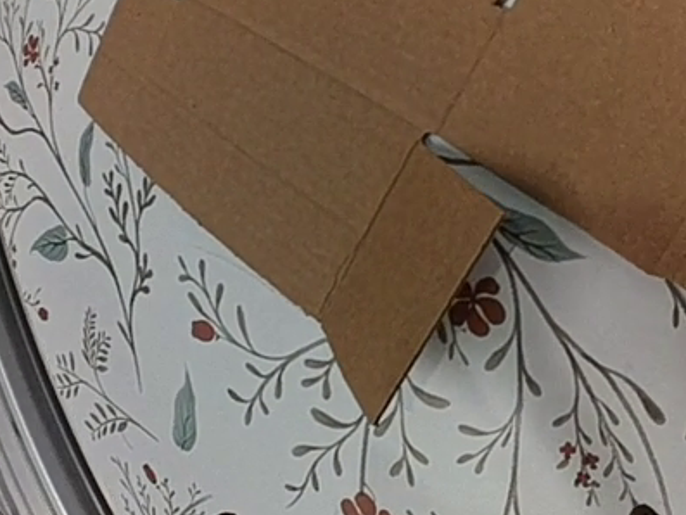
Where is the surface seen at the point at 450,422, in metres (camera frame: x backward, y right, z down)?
(-0.145, 0.027, 0.042)

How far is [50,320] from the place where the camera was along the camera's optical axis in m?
0.239

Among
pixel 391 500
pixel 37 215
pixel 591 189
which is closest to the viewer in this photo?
pixel 591 189

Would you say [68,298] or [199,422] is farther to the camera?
[68,298]

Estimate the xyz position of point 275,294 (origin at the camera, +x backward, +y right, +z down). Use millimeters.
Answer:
(-170, -20, 11)

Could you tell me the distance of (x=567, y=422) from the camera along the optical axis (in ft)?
0.422

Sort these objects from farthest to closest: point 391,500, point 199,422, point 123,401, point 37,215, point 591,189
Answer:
point 37,215
point 123,401
point 199,422
point 391,500
point 591,189

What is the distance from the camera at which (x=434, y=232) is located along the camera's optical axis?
0.126 metres

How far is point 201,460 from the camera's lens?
193 mm

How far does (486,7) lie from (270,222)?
0.274 ft

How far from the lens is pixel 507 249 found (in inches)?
5.28

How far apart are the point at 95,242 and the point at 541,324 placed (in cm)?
16.7

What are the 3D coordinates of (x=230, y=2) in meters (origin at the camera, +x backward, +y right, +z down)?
(-0.173, -0.037, -0.080)

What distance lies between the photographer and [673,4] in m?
0.109

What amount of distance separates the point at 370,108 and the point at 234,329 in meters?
0.079

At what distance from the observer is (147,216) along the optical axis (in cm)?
19.8

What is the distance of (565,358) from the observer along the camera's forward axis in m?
0.128

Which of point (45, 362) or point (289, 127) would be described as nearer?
point (289, 127)

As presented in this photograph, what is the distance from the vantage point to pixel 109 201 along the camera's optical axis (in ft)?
0.687

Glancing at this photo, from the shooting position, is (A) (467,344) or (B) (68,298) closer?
(A) (467,344)

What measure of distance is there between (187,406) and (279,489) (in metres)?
0.043

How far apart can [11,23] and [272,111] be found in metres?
0.191

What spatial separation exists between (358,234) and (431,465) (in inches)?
2.52
